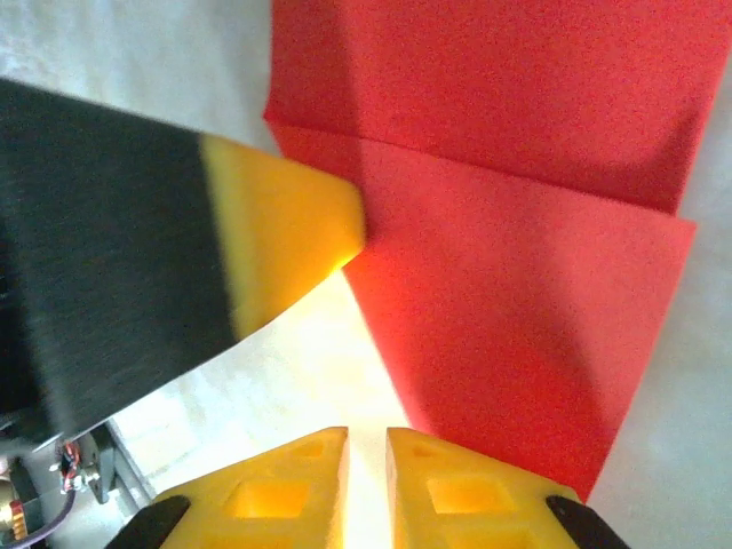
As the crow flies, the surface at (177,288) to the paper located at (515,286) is 60 millimetres.
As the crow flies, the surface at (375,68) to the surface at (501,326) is 60 millimetres.
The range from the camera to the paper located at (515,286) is 84 millimetres.
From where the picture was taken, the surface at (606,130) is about 69 millimetres away.
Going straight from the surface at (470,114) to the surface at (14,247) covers 78 millimetres.
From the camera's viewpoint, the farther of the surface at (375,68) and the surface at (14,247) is the surface at (375,68).
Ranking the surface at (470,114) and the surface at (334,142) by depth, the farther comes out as the surface at (334,142).
